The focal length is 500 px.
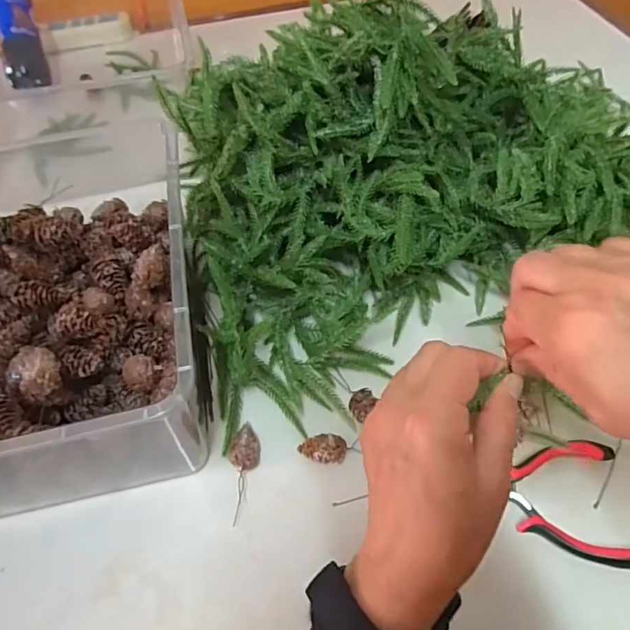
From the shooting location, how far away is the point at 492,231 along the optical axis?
463 mm

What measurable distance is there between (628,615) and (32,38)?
0.949 meters

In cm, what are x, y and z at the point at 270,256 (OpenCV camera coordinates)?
(-4.2, -5.5, 47.3)

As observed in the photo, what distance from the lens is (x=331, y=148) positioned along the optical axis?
0.462 meters

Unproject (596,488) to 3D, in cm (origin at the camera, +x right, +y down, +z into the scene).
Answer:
(20.8, 12.8, 37.4)

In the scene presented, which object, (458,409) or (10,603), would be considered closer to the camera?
(458,409)

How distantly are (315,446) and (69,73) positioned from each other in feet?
2.235

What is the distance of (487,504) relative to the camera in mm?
237

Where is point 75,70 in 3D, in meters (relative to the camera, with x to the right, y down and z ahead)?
(-0.355, -0.363, 0.740)

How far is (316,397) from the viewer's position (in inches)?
16.91

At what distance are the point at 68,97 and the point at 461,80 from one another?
22.03 inches

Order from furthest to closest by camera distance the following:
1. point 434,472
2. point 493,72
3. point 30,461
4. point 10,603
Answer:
point 493,72 > point 10,603 > point 30,461 > point 434,472

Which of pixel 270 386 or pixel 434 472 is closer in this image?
pixel 434 472

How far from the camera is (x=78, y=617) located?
0.346 metres

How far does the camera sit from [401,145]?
1.557 feet

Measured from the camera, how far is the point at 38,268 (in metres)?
0.408

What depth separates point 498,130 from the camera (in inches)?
20.11

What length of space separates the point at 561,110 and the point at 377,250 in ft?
0.804

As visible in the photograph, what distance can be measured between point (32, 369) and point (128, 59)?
0.608 meters

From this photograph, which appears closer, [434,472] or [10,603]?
[434,472]

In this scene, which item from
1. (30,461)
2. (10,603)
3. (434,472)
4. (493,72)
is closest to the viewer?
(434,472)

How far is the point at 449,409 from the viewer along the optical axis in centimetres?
24.2

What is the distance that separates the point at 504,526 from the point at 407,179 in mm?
285
